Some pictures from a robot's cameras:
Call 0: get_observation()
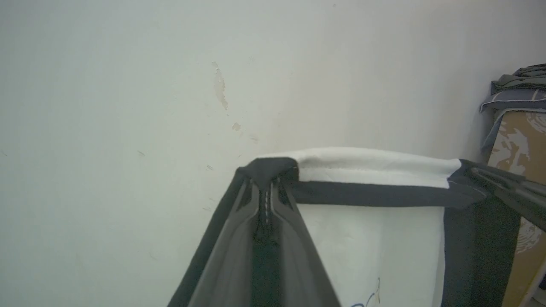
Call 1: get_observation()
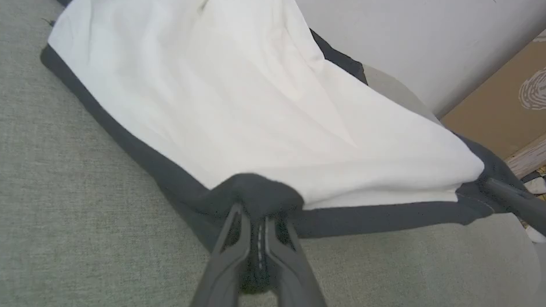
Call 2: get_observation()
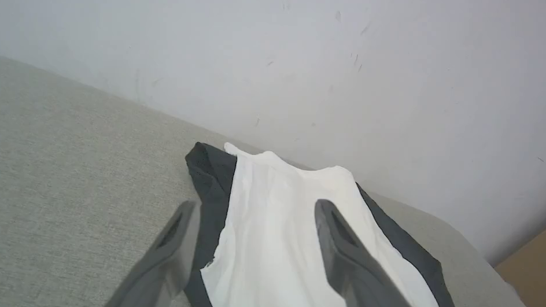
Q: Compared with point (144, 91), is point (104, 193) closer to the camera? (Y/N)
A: Y
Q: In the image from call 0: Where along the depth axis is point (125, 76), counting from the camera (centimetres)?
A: Roughly 30.2 centimeters.
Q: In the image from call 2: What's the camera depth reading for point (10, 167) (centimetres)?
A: That's 23.7 centimeters.
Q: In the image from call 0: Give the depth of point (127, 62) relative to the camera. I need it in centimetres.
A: About 30.3 centimeters.
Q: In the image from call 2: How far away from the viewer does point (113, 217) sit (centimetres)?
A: Approximately 24.1 centimeters.
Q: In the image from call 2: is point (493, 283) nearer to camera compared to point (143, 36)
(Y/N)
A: Y
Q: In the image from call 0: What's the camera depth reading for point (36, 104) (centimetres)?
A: That's 27.2 centimeters.
